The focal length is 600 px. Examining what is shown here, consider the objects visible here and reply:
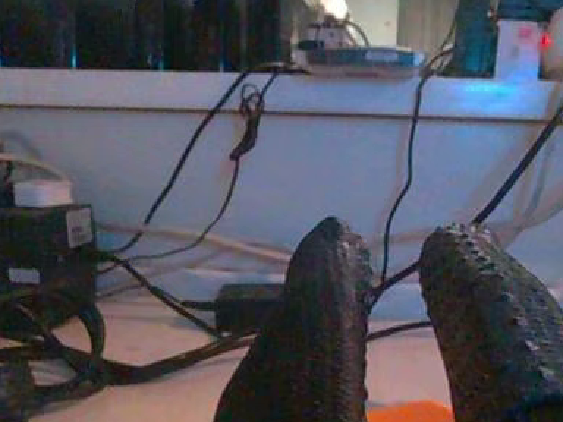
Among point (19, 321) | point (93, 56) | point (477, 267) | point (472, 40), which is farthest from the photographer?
point (93, 56)

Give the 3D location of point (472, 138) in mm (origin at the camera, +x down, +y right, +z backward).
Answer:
(-69, 184, -547)

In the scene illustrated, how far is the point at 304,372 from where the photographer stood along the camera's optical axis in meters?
0.066

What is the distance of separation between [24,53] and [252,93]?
317 millimetres

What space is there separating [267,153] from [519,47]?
27.8 centimetres

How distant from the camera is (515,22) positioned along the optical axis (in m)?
0.570

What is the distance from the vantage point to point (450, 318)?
0.080m

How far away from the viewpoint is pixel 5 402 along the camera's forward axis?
38.1cm

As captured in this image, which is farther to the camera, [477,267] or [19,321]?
[19,321]

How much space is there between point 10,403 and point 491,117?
17.43 inches

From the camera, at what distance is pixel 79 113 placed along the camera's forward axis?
64.4 cm

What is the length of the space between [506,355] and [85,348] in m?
0.492

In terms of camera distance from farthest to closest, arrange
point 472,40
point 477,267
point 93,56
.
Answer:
point 93,56
point 472,40
point 477,267

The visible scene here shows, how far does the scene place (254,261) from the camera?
0.607 metres

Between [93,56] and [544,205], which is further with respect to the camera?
[93,56]

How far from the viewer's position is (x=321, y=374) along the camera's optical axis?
66mm

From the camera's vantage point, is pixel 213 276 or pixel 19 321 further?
pixel 213 276

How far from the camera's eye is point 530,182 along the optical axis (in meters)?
0.540

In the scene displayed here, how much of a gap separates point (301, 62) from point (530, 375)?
0.488m

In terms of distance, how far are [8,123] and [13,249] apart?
18.3 cm

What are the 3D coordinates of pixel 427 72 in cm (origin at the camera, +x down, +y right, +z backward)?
(-12.9, 13.7, -53.6)

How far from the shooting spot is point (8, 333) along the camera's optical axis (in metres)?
0.511

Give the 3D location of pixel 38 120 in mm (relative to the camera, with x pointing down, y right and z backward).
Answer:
(-96, -256, -658)
